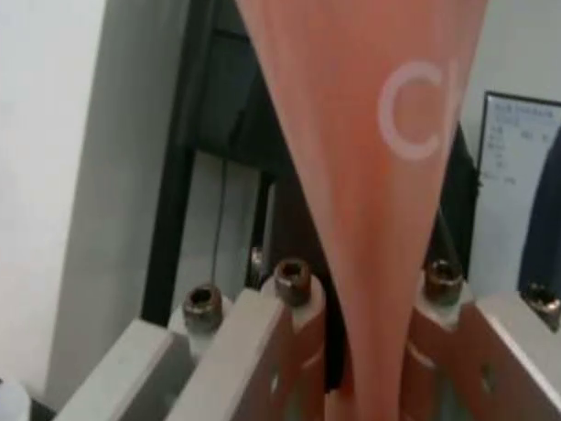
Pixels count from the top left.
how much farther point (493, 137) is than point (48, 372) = 4 ft
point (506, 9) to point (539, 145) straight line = 2 ft
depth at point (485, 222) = 7 ft
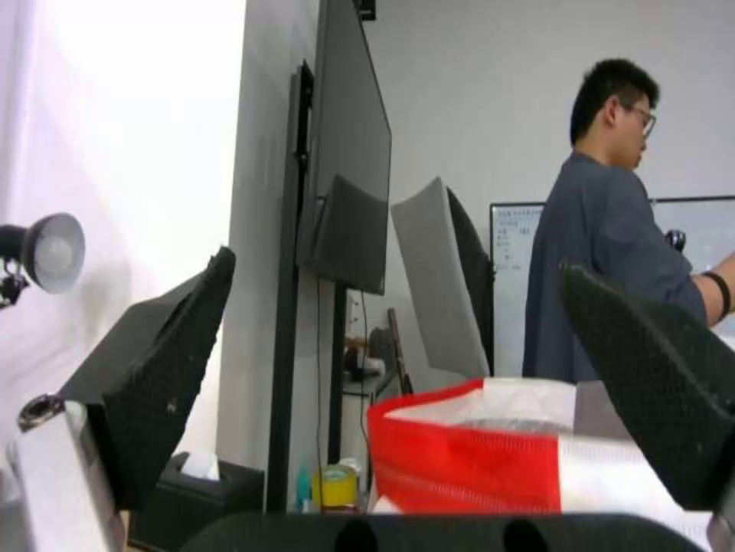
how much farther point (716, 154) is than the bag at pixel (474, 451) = 7 ft
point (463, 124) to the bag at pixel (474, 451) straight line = 9 ft
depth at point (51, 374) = 3 ft
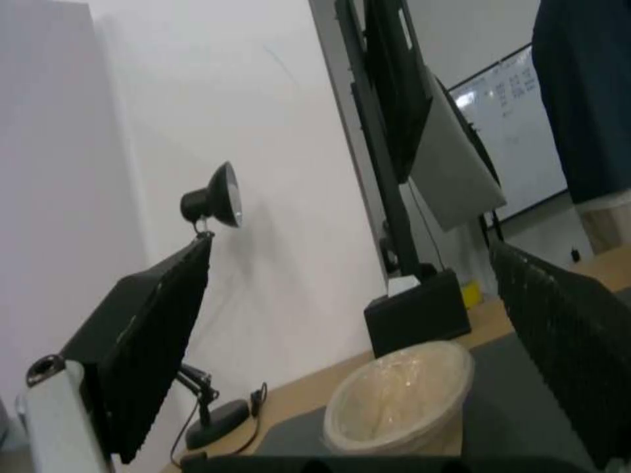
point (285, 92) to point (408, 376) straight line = 2 ft
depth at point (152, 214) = 3 ft
